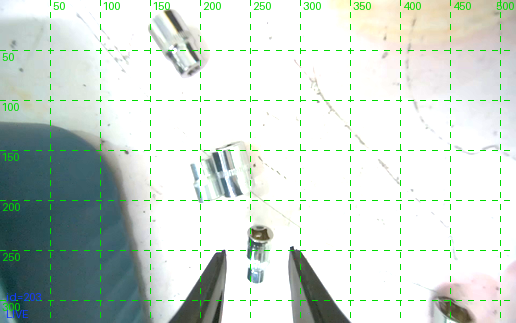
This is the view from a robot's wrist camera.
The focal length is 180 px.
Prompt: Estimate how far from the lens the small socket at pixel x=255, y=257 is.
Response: 0.107 m.

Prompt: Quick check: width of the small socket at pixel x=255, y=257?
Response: 0.015 m.

